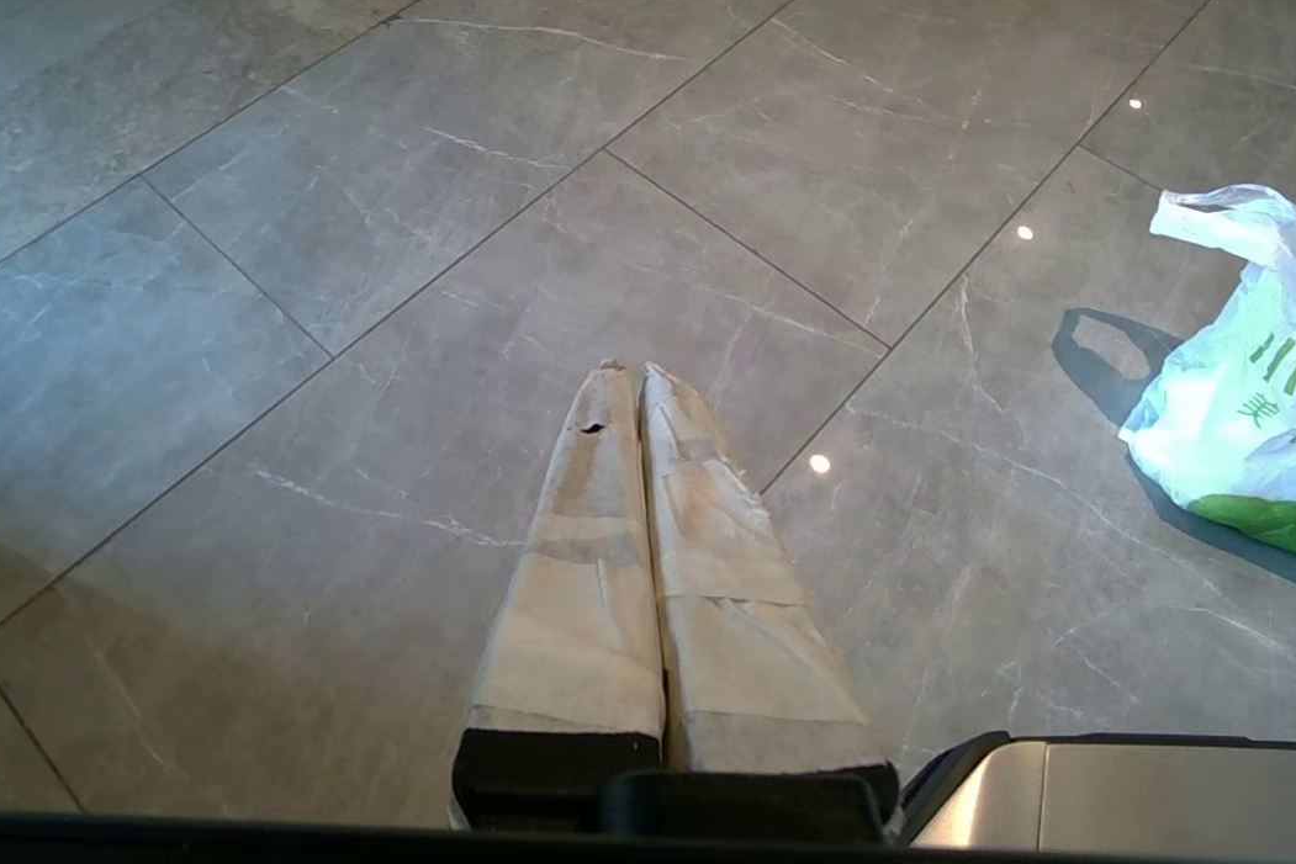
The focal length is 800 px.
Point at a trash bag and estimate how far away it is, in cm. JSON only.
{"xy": [1233, 430], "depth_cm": 68.6}
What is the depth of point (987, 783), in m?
0.426
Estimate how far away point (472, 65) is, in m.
1.049
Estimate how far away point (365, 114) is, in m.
1.008
